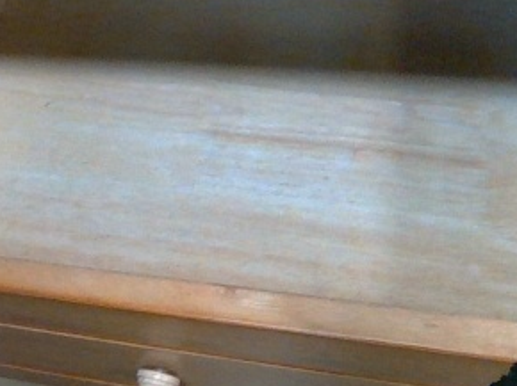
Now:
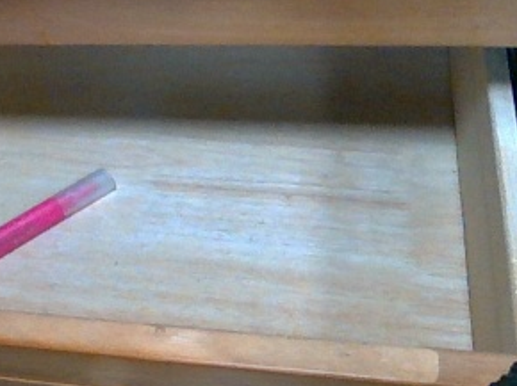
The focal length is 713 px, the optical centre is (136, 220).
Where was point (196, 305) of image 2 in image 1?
[255, 262]
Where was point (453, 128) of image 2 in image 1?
out of view
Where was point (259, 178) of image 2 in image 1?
[323, 130]
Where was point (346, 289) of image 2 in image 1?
[415, 250]
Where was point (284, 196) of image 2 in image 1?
[350, 150]
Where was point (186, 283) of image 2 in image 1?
[244, 239]
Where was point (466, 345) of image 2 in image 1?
out of view
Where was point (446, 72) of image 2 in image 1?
out of view
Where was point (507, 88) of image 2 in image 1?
out of view
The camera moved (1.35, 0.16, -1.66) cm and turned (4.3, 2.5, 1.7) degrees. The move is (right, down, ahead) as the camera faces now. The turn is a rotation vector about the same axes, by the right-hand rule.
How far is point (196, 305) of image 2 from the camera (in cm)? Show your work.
Same point in image 1: (255, 262)
Lens distortion: small
Without the rotation = (255, 262) rotated by (-4.3, -2.5, -1.7) degrees = (226, 312)
Disparity in x = 226 - 196 = 30 px
Pixels from centre = 226 - 136 = 90 px
Depth = (focal length * move right - pixels from centre * move ahead) / disparity = (713 * 1.35 - 90 * (-1.66)) / 30 = (962.55 - (-149.4)) / 30 = 1111.95 / 30 = 37.1 cm
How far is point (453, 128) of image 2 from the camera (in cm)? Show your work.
Same point in image 1: out of view, so can't triangulate
Estimated depth: about 40.3 cm
